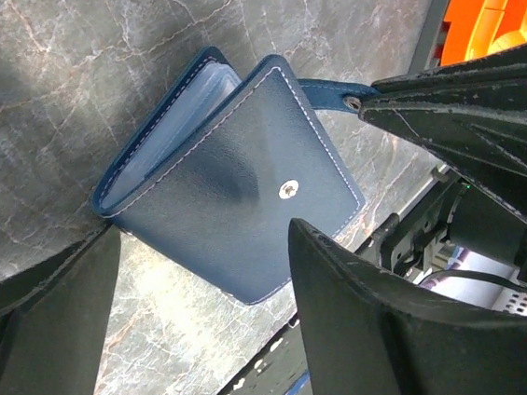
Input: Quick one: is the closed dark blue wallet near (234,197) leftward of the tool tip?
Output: no
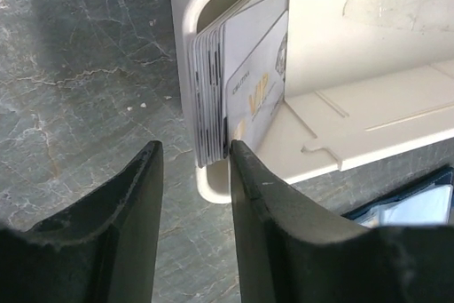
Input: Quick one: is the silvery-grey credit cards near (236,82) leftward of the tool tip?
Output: no
